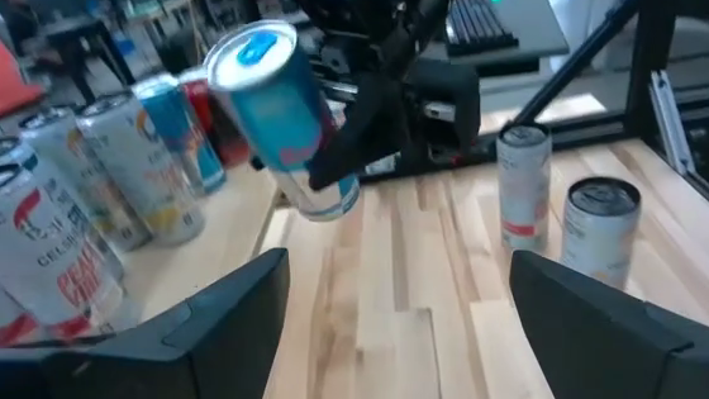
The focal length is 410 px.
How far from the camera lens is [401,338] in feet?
1.488

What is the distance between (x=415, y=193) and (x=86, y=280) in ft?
1.541

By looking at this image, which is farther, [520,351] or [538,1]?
[538,1]

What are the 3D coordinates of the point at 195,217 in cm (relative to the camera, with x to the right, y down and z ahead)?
(-17.0, 1.9, 44.3)

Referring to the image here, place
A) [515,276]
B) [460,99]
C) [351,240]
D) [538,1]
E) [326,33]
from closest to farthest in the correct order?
[515,276] → [460,99] → [326,33] → [351,240] → [538,1]

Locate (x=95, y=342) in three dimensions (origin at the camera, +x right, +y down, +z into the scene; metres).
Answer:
(-0.196, 0.108, 0.313)

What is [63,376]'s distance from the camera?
0.037m

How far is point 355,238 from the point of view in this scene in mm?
609

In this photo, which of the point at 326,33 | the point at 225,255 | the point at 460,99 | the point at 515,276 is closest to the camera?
the point at 515,276

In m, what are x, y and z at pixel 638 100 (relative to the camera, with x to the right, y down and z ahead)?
(0.430, -0.149, 0.603)

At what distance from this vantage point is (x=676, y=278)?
0.430m

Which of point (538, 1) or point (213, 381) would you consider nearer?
point (213, 381)

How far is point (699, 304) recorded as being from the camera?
0.401 meters

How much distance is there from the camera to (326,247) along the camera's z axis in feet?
1.996

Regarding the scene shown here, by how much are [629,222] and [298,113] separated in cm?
27.9

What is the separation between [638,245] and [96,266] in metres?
0.561

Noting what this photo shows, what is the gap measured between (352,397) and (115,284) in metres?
0.245

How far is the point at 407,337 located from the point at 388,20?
330 millimetres

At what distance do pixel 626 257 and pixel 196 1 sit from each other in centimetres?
494.8

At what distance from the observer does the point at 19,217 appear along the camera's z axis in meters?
0.269

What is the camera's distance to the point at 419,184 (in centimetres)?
68.1

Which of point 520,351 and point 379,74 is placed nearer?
point 379,74

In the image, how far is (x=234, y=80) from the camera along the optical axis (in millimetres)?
197
